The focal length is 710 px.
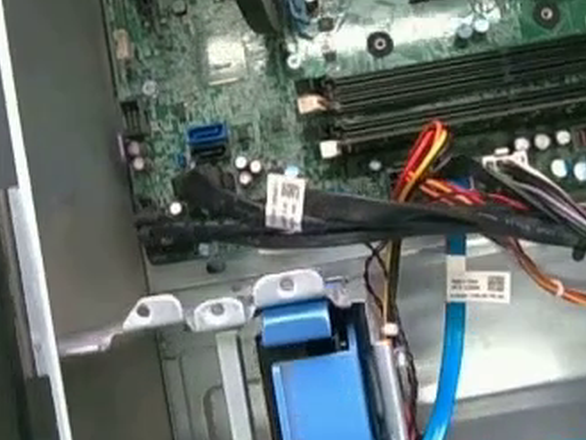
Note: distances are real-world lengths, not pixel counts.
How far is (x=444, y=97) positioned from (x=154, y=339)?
17.1cm

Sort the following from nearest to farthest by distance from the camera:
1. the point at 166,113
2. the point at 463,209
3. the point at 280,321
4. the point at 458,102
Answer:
the point at 280,321 → the point at 463,209 → the point at 458,102 → the point at 166,113

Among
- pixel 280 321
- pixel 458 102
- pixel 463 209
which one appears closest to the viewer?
pixel 280 321

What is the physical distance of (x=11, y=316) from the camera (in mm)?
165

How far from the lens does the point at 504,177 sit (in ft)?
0.886

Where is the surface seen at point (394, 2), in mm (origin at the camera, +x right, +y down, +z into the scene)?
(45, -97, 313)

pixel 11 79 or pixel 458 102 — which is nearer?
pixel 11 79

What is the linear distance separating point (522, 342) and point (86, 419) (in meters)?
0.192

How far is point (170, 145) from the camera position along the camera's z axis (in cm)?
32.0

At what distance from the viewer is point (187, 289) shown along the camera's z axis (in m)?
0.328

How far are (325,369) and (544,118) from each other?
0.180 m

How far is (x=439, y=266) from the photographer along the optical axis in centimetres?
31.7

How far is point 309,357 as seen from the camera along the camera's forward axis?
17.5 cm

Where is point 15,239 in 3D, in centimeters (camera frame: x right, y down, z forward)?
(-6.5, 0.5, 16.9)

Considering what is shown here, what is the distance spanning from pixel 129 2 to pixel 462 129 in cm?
16.0

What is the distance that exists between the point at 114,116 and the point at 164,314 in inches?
6.43

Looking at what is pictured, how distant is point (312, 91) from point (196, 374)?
140 millimetres

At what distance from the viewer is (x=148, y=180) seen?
32.1 cm

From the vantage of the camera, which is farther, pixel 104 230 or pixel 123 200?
pixel 123 200

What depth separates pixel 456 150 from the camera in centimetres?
30.3

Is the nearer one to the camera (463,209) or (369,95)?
(463,209)

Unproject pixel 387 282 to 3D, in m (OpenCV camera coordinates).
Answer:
(0.035, 0.023, 0.263)

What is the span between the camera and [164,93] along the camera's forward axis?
0.321m
